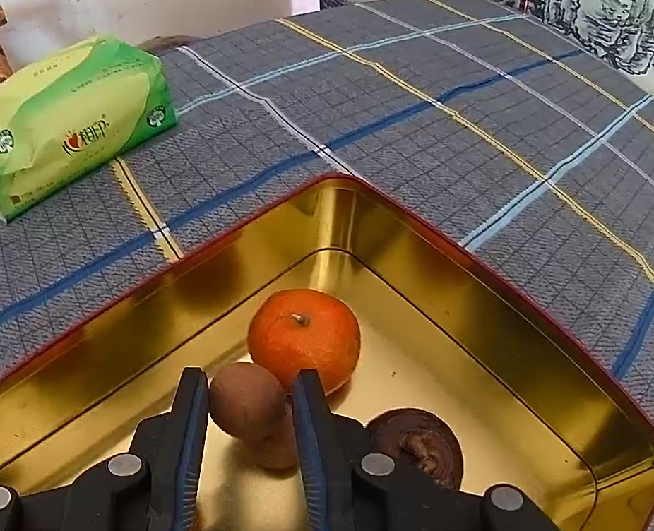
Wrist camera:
In this image, the depth of the orange at (305, 339) is roughly 14.4 cm.
In this image, the depth of the spot at pixel (304, 23) is roughly 39.6 cm.
In this image, the depth of the green tissue pack at (68, 135) is roughly 21.0 cm.
